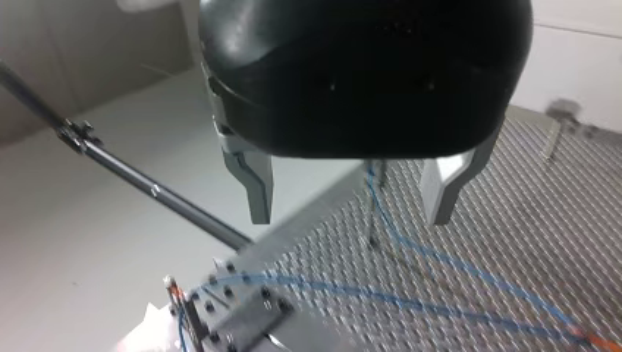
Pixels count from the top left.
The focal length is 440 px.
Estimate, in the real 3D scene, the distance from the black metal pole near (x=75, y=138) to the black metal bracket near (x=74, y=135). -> 0.7 centimeters
